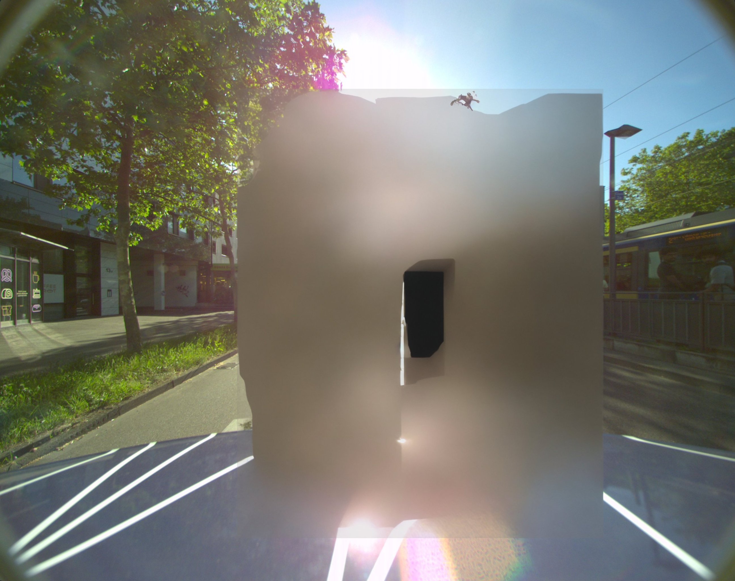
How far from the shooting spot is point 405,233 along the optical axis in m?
25.0

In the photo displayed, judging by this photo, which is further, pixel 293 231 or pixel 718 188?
pixel 718 188

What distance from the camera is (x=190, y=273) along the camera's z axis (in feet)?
76.2

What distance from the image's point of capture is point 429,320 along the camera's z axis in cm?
1373

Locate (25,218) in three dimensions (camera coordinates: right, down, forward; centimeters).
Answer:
(-1375, -300, 1033)

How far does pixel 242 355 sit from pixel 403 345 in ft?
15.0

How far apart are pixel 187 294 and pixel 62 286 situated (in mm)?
10515

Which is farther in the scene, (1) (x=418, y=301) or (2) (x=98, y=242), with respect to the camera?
(1) (x=418, y=301)

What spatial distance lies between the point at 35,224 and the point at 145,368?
38.5ft

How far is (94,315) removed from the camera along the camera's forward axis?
14306 mm

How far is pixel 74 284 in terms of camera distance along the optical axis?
1330cm

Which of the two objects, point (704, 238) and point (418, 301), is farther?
point (418, 301)

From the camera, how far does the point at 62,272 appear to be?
13.0 meters

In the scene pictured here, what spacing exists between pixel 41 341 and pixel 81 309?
30.0 feet

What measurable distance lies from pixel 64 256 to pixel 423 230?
21001 mm

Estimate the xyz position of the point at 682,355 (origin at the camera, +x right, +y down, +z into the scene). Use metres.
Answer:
(5.26, 1.03, 4.34)

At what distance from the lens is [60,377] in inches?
172

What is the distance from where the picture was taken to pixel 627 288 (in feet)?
28.4

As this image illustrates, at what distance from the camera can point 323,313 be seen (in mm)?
20158

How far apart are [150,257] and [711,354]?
31.3 m

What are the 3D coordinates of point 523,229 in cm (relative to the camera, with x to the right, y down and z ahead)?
(1401, -575, 2339)

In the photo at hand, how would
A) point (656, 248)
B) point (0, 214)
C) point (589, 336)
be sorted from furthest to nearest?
point (0, 214)
point (656, 248)
point (589, 336)

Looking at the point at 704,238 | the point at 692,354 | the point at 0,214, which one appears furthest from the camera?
the point at 0,214
